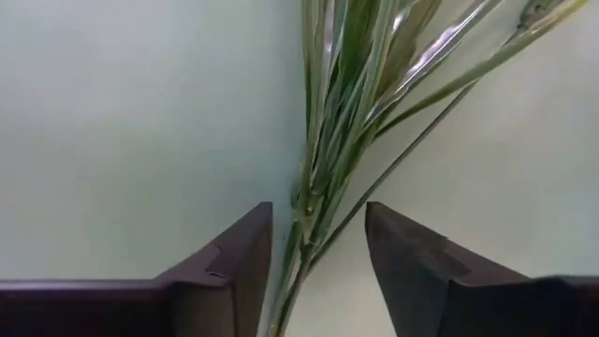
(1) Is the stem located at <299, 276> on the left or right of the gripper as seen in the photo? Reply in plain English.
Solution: In the photo, the stem located at <299, 276> is found to the left of the gripper.
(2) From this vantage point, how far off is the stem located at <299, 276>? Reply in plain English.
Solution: The stem located at <299, 276> is at a depth of 0.115 m.
